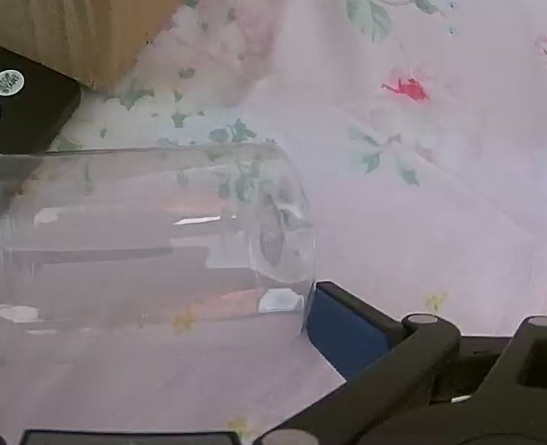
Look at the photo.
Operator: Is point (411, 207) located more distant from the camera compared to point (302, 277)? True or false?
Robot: True
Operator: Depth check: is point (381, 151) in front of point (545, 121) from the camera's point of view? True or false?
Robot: True
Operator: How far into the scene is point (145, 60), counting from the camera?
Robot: 18.0 centimeters
